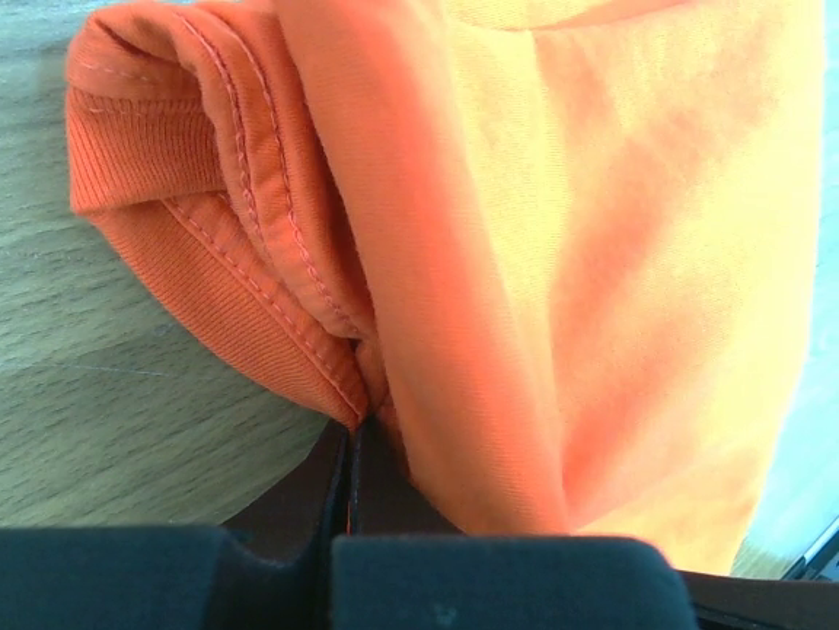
1. do i go right to grab the cloth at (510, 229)? True or false?
True
2. From this vantage point, how far off is the cloth?
About 0.138 m
